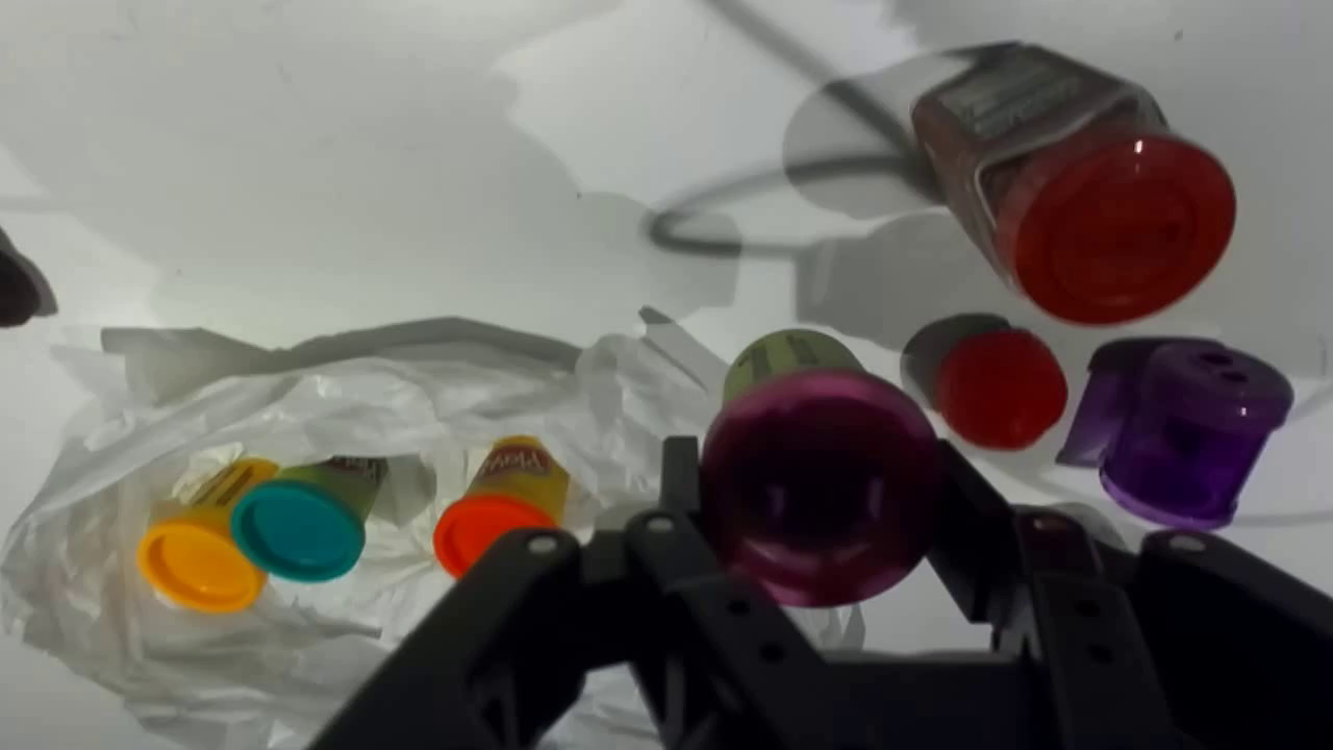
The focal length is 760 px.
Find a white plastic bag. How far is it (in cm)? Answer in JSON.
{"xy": [233, 680], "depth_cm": 35.4}
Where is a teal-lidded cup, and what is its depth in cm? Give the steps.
Position in the image: (298, 517)
Endpoints: (249, 492), (363, 528)
Span in pixels = sqrt((363 - 249)**2 + (528 - 492)**2) = 120 px
Actual span ~ 4.4 cm
Distance from the camera = focal length * actual span / span in pixels = 760 * 4.4 / 120 = 27.9 cm
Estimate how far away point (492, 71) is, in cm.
25.7
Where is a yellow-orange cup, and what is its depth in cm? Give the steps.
Position in the image: (196, 569)
Endpoints: (197, 610), (210, 479)
Span in pixels = sqrt((210 - 197)**2 + (610 - 479)**2) = 132 px
Actual span ~ 5.6 cm
Distance from the camera = focal length * actual span / span in pixels = 760 * 5.6 / 132 = 32.2 cm
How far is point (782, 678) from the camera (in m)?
0.08
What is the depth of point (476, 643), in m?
0.10
